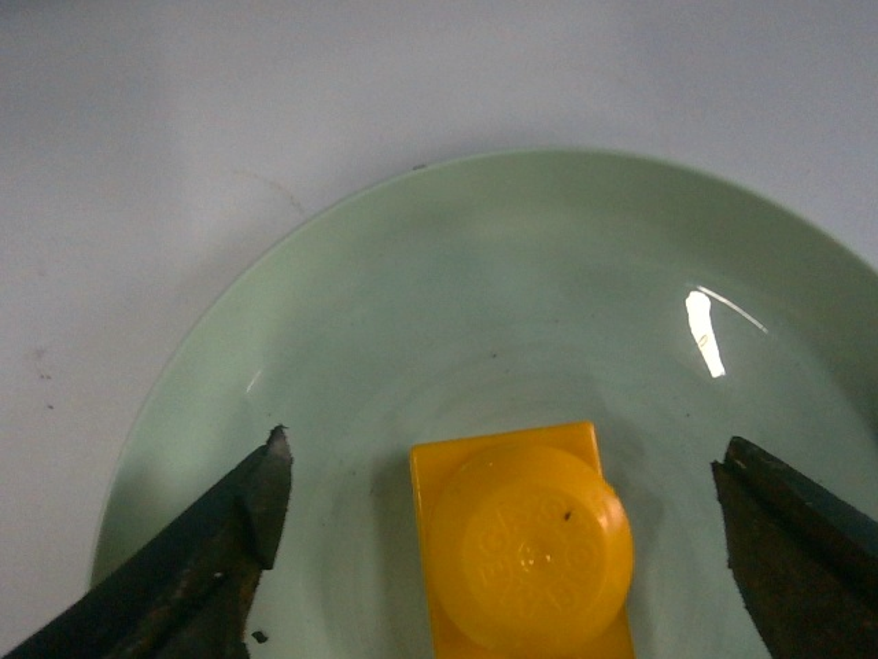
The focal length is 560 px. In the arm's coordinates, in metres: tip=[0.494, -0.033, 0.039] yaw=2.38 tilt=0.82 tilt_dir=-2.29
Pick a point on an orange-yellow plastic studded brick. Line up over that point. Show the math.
Orange-yellow plastic studded brick: pixel (524, 548)
Where the gripper would land: (500, 465)
Gap right in the image ≈ 0.003 m
Gap up in the image ≈ -0.014 m
Image right, in the arm's axes = (cos(yaw), sin(yaw)) = (cos(2.38), sin(2.38)) = (-0.724, 0.690)
Image up, in the arm's axes = (-sin(yaw), cos(yaw)) = (-0.690, -0.724)
Move = gap right * image right + gap up * image up = 0.003 * (-0.724, 0.690) + (-0.014) * (-0.690, -0.724) = (0.007, 0.012) m
New position = tip + move = (0.494, -0.033) + (0.007, 0.012) = (0.501, -0.021) m
Length of the move = sqrt(0.007^2 + 0.012^2) = 0.014 m
Already lined up (within 0.02 m)? 0.014 < 0.02, so yes
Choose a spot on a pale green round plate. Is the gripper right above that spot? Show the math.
Pale green round plate: pixel (549, 304)
Where the gripper would land: (500, 465)
Gap right in the image ≈ 0.014 m
Gap up in the image ≈ 0.038 m
Image right, in the arm's axes = (cos(yaw), sin(yaw)) = (cos(2.38), sin(2.38)) = (-0.724, 0.690)
Image up, in the arm's axes = (-sin(yaw), cos(yaw)) = (-0.690, -0.724)
Move = gap right * image right + gap up * image up = 0.014 * (-0.724, 0.690) + 0.038 * (-0.690, -0.724) = (-0.036, -0.018) m
New position = tip + move = (0.494, -0.033) + (-0.036, -0.018) = (0.458, -0.051) m
Length of the move = sqrt((-0.036)^2 + (-0.018)^2) = 0.040 m
Lined up (within 0.02 m)? 0.040 >= 0.02, so no
